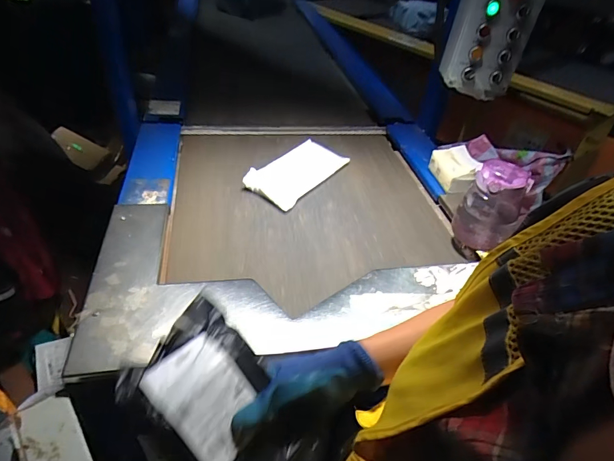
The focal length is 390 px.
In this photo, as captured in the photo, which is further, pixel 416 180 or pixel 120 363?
pixel 416 180

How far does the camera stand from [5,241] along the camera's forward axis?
3.674 feet

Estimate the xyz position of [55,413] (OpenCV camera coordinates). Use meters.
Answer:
(-0.338, 0.246, 0.529)

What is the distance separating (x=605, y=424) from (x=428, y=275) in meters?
0.580

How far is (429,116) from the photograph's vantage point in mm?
1314

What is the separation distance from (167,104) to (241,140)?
0.245m

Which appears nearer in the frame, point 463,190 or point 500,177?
point 500,177

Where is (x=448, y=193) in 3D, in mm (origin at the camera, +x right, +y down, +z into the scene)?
(351, -91, 977)

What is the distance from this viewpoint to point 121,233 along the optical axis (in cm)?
74.5

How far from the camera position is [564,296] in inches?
8.11

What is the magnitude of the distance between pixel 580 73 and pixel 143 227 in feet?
5.756

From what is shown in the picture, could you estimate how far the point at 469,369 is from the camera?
0.271 m

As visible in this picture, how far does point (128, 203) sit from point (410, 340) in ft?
2.113

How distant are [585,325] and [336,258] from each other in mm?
605

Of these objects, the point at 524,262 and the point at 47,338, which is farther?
the point at 47,338

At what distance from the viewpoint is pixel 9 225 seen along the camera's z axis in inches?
43.95

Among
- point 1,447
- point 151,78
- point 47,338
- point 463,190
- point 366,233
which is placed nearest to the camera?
point 1,447

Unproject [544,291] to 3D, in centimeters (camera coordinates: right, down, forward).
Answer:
(12.9, 3.3, 21.4)

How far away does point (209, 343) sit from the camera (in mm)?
426

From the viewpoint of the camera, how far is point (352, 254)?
0.817m

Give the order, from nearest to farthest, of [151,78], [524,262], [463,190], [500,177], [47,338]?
1. [524,262]
2. [500,177]
3. [463,190]
4. [47,338]
5. [151,78]

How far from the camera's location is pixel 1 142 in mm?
1431

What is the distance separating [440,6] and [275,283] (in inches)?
39.34
